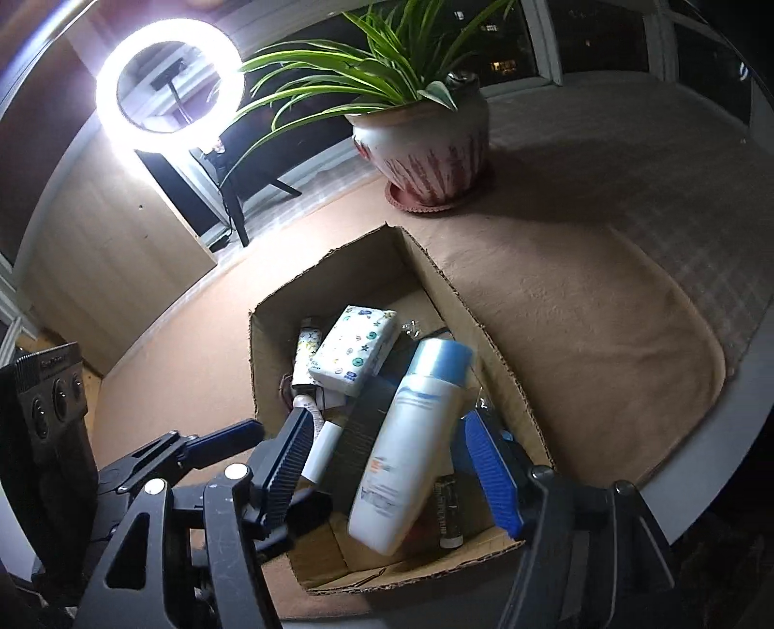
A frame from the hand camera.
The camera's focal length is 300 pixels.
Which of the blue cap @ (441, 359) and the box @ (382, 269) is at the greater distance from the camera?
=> The box, by depth.
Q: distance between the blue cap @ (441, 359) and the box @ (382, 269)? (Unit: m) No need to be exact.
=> It comes to 0.13 metres.
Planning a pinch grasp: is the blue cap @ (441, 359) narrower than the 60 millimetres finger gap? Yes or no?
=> yes
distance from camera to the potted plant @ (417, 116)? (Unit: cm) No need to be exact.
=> Looks like 22 centimetres.
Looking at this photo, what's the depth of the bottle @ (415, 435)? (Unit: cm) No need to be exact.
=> Depth: 17 centimetres.
